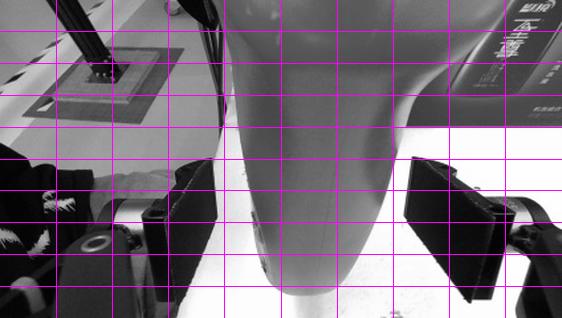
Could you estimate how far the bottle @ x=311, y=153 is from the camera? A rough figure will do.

About 8 cm

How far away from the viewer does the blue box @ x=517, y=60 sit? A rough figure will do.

About 24 cm

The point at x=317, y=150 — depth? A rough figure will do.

About 7 cm

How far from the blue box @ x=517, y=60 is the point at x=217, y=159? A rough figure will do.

About 29 cm

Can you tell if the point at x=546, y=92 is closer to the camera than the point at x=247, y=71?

No

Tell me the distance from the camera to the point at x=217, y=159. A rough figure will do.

About 31 cm

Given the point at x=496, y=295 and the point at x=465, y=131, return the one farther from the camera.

The point at x=465, y=131

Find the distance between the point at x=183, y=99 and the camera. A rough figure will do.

About 139 cm

